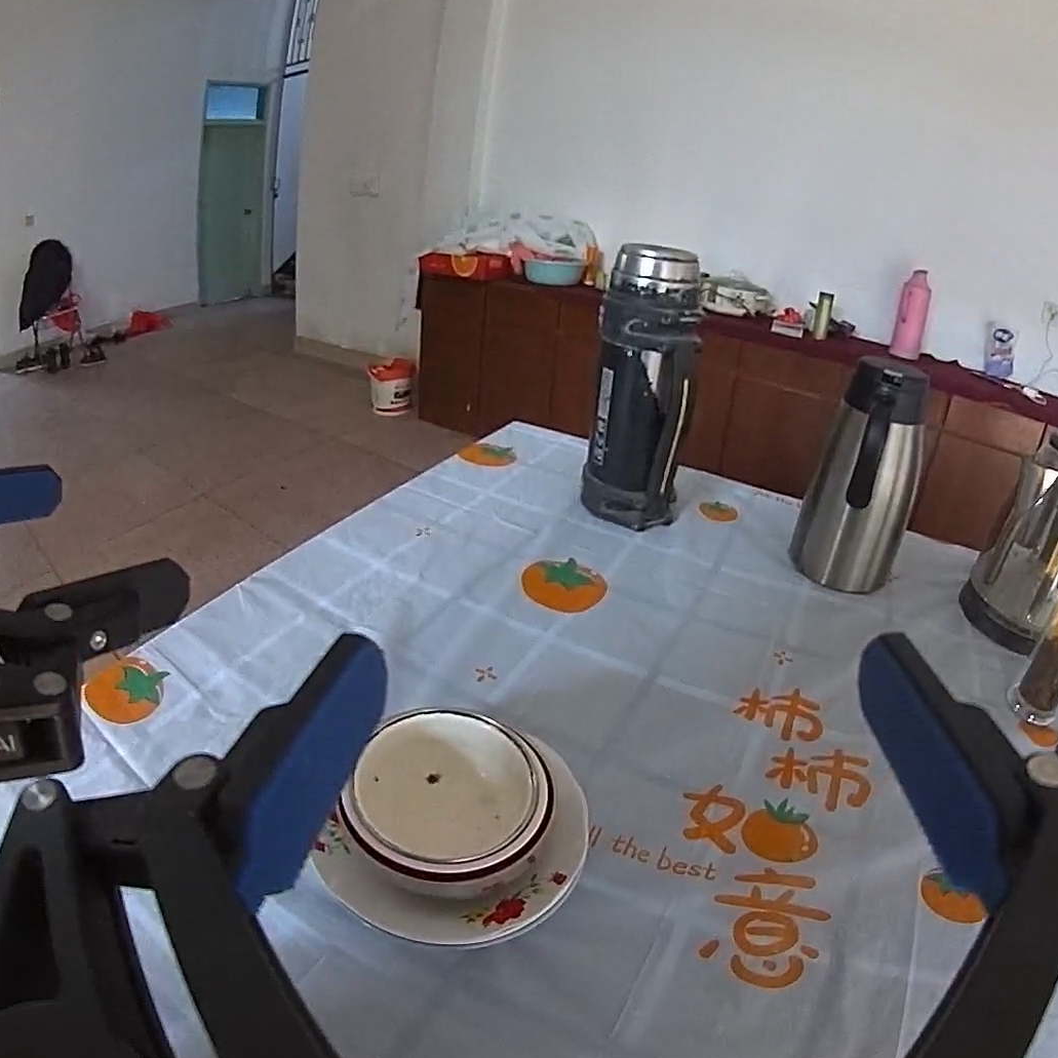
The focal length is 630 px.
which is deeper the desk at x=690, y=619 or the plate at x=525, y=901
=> It would be the desk.
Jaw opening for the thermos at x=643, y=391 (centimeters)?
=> 11.3cm
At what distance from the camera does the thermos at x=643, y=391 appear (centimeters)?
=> The camera is 71.7cm from the thermos at x=643, y=391.
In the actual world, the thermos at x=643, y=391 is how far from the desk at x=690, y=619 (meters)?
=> 0.262m
